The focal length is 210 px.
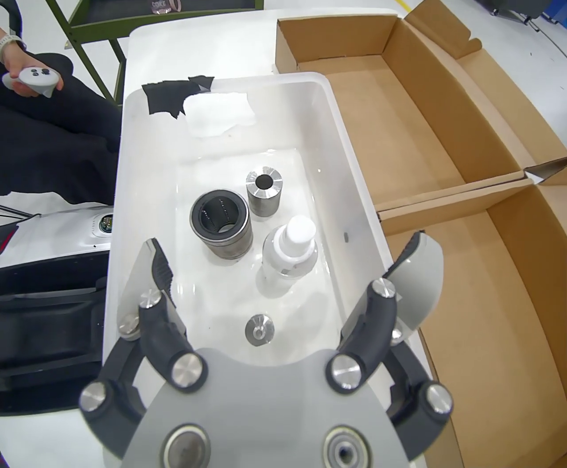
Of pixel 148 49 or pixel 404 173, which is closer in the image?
pixel 404 173

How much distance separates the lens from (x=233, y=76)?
0.34 meters

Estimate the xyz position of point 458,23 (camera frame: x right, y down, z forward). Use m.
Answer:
(0.327, -0.367, 0.340)

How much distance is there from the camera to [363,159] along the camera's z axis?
0.29 metres

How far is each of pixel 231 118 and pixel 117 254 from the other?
17.6 centimetres

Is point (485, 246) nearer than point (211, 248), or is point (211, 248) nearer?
point (211, 248)

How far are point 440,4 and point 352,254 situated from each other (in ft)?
1.50

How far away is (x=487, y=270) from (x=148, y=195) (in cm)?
39.8

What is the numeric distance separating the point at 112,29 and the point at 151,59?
54.2 centimetres

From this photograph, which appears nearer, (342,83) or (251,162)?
(251,162)

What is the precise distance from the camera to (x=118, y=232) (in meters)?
0.15

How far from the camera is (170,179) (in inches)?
10.52

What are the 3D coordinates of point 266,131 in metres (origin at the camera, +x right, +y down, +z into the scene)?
(-0.016, -0.115, 0.261)

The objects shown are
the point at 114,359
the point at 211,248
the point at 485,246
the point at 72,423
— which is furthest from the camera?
the point at 72,423

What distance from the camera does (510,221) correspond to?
0.805 ft

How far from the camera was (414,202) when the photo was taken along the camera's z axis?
19.7 centimetres

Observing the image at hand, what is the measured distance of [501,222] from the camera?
0.26 meters

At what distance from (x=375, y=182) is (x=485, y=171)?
5.57 inches

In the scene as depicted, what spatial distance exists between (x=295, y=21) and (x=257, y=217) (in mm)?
299

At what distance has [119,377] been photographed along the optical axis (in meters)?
0.07

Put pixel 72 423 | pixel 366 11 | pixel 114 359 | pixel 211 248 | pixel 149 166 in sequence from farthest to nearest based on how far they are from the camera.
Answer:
1. pixel 366 11
2. pixel 72 423
3. pixel 149 166
4. pixel 211 248
5. pixel 114 359

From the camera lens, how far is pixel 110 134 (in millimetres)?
481

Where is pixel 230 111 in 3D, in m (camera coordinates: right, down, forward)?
(-0.054, -0.122, 0.226)
